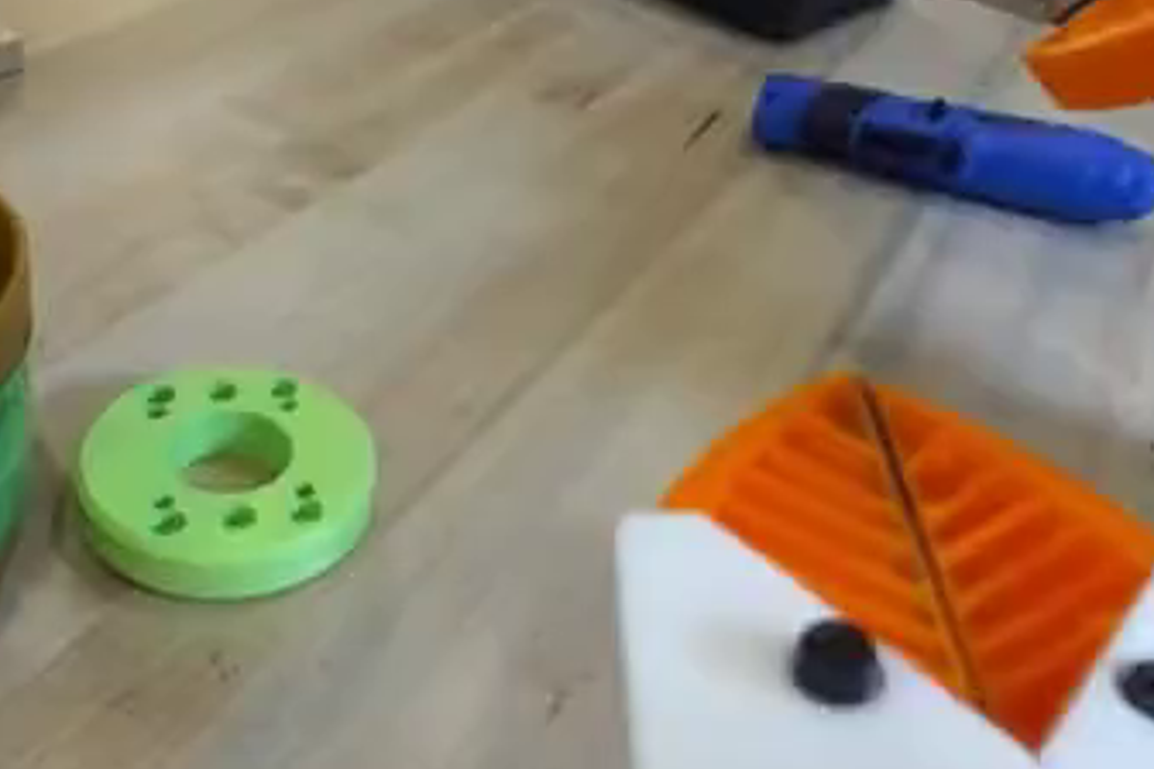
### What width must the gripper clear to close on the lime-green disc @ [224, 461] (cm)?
8.4 cm wide.

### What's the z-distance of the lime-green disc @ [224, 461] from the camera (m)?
The depth is 0.401 m.

